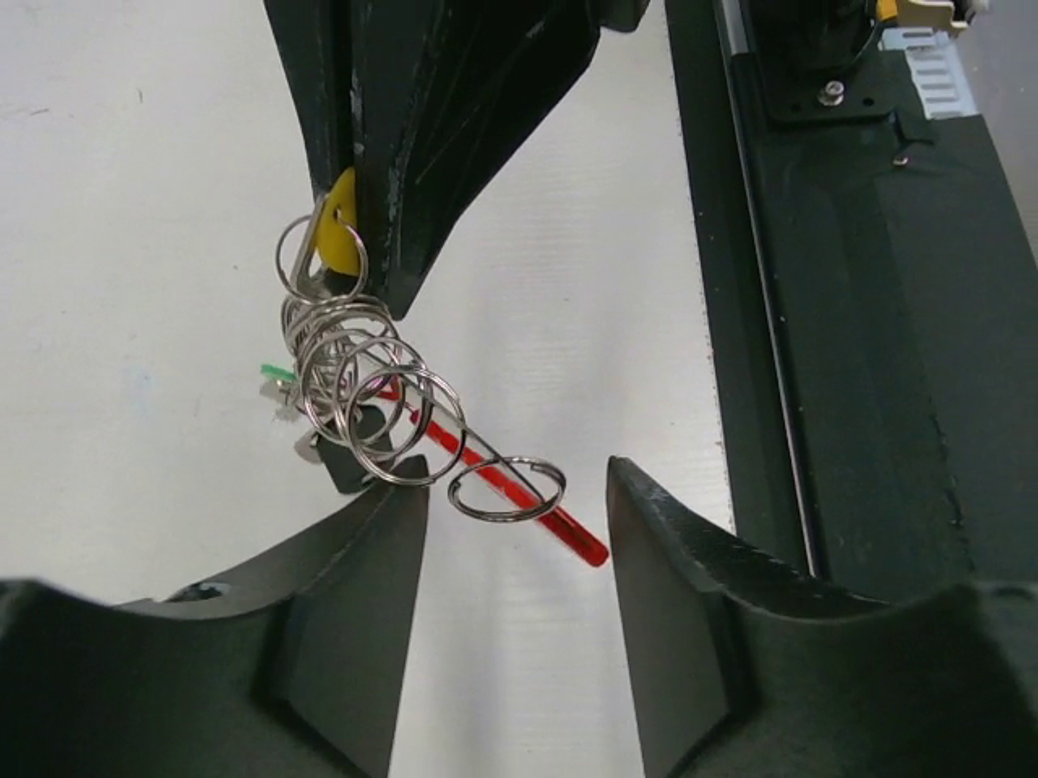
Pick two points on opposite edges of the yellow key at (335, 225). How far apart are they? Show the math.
Real span ≈ 1.6 cm
Endpoints: (333, 186), (338, 270)
Apparent span = √((338 − 333)² + (270 − 186)²) = 84 px
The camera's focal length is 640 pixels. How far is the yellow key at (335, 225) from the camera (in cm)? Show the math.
Depth = focal length × real span ÷ apparent span = 640 × 1.6 ÷ 84 = 12.2 cm
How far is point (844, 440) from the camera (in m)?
0.296
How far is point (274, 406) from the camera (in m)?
0.324
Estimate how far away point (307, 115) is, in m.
0.116
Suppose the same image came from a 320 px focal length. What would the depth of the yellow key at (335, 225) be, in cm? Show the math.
Depth = focal length × real span ÷ apparent span = 320 × 1.6 ÷ 84 = 6.1 cm
